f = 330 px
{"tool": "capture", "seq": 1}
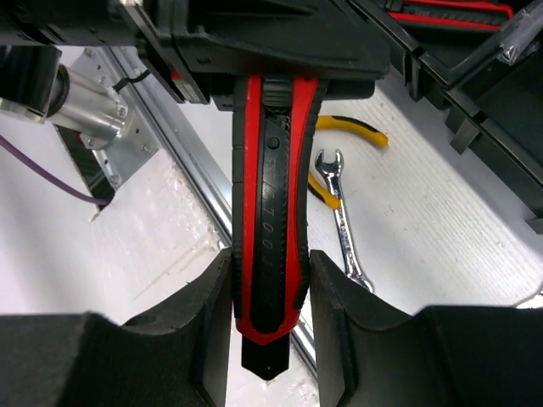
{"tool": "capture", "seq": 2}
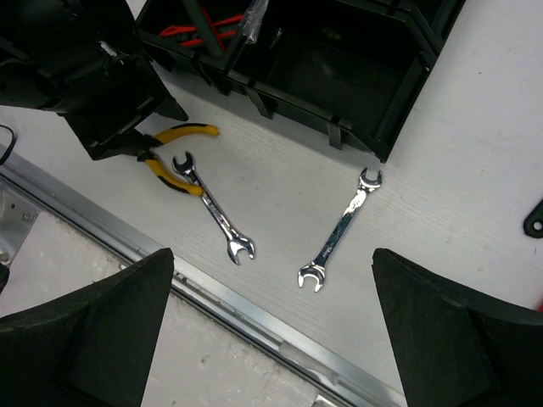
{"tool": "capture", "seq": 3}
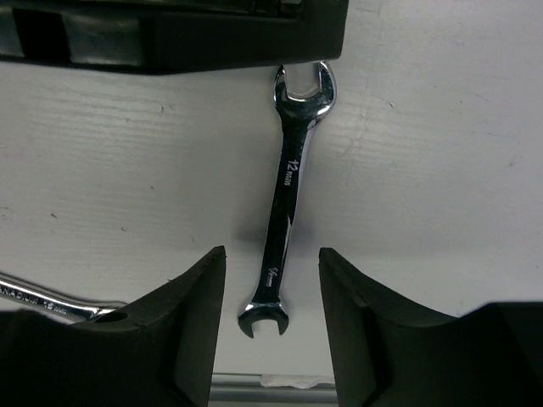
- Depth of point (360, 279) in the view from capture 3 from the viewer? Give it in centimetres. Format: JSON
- {"answer_cm": 10.4}
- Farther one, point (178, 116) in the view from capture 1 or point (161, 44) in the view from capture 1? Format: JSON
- {"answer": "point (178, 116) in the view from capture 1"}
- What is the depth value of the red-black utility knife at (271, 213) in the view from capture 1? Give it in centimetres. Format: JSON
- {"answer_cm": 13.2}
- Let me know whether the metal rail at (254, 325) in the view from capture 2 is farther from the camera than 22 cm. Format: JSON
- {"answer": true}
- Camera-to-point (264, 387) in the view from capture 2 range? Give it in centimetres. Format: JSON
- {"answer_cm": 34.5}
